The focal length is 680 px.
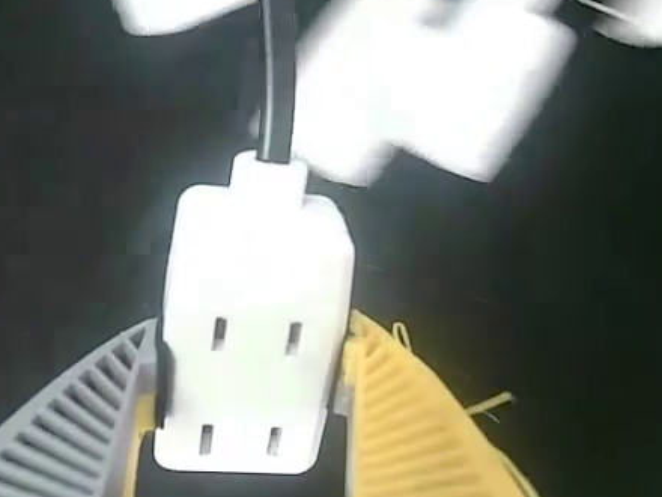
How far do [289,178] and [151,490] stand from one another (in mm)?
171

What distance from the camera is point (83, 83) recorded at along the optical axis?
206 mm

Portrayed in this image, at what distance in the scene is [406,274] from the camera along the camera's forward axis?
0.24 meters

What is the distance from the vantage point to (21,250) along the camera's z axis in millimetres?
218

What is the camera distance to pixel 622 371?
25.6 cm

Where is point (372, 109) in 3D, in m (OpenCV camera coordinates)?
(0.011, -0.039, 0.193)

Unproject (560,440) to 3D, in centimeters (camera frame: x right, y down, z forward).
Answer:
(8.3, 7.0, 26.1)

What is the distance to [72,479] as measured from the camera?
87 millimetres

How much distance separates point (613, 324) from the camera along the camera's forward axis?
0.25 meters

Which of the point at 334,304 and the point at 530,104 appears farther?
the point at 530,104

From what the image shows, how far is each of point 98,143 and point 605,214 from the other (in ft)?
0.55

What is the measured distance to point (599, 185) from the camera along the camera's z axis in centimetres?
23.6

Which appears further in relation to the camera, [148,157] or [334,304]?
[148,157]

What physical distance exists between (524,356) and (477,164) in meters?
0.08

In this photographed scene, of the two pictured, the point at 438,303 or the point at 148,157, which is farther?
the point at 438,303

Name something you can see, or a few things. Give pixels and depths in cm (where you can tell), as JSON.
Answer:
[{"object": "white outlet socket", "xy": [250, 268], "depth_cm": 11.9}, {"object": "black cord", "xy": [273, 27]}]

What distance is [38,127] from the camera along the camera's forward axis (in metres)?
0.21

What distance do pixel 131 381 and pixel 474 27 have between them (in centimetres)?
14.3
